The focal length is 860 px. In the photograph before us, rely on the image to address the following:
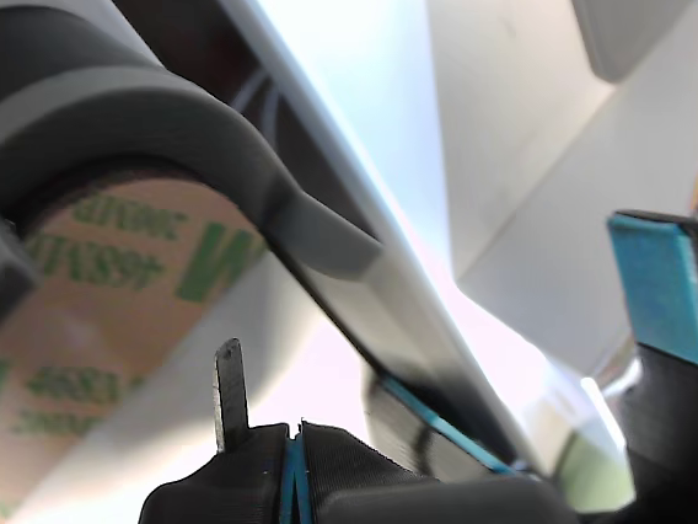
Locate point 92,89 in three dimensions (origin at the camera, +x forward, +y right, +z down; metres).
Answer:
(0.102, -0.033, -0.022)

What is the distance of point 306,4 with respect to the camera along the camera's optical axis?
240 mm

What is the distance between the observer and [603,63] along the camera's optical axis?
34.9 cm

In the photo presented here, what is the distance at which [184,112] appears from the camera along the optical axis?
112 mm

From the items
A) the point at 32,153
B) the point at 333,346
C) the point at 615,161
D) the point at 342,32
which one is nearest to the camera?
the point at 32,153

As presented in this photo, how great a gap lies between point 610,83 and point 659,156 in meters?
0.043

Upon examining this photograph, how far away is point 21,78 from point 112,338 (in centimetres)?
4.0

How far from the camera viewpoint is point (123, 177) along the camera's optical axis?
0.104 m

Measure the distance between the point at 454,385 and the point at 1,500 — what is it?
8.1 cm

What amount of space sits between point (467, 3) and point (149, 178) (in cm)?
20.4

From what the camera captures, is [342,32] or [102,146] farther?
[342,32]

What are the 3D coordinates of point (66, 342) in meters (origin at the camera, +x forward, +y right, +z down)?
(0.107, -0.038, 0.011)

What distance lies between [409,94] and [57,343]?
0.198 meters

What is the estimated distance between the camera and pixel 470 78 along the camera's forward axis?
0.298m

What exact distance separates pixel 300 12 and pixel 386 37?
3.6 cm

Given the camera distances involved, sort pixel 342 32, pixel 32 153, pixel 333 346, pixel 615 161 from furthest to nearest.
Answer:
pixel 615 161, pixel 342 32, pixel 333 346, pixel 32 153

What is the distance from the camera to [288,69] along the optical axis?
0.253m

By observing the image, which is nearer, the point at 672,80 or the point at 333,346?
the point at 333,346

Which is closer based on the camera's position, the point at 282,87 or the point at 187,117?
the point at 187,117

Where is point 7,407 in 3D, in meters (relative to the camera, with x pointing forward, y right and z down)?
(0.105, -0.047, 0.019)

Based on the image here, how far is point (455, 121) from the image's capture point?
0.304 m

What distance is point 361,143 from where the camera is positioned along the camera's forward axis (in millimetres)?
279

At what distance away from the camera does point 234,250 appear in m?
0.122
